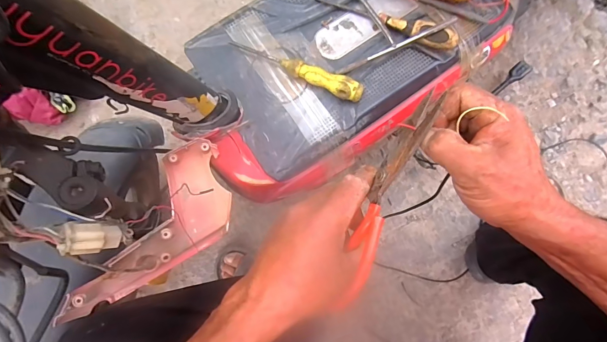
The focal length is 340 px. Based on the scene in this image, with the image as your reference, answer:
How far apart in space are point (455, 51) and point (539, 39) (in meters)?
0.57

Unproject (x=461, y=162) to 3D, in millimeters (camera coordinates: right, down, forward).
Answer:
(112, -6, 235)

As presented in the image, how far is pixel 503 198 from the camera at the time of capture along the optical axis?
23.2cm

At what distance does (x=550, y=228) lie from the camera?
233 millimetres

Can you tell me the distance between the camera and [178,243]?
46.7 centimetres

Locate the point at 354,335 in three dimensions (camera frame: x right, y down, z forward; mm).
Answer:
(111, 359, 738)

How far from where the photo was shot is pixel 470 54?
0.50 metres

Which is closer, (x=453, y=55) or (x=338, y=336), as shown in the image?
(x=453, y=55)

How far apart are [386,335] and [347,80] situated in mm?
571

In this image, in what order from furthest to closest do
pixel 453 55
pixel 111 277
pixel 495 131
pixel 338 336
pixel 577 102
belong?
1. pixel 577 102
2. pixel 338 336
3. pixel 453 55
4. pixel 111 277
5. pixel 495 131

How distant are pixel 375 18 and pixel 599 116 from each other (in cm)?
71.5

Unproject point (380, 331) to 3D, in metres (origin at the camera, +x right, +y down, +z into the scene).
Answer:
(0.171, 0.351, 0.739)

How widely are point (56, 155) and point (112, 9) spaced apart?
0.84m

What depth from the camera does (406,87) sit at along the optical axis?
0.49 meters

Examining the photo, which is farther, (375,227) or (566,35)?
(566,35)

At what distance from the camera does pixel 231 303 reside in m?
0.28

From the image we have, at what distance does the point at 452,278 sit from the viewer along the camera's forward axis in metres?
0.76

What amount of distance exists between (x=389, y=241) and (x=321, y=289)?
1.835 feet

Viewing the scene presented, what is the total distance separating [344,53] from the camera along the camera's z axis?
0.50 meters

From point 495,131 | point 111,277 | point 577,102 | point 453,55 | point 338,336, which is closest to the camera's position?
point 495,131

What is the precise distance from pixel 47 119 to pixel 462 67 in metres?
0.93

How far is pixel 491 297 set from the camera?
751 millimetres

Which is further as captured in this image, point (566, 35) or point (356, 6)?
point (566, 35)
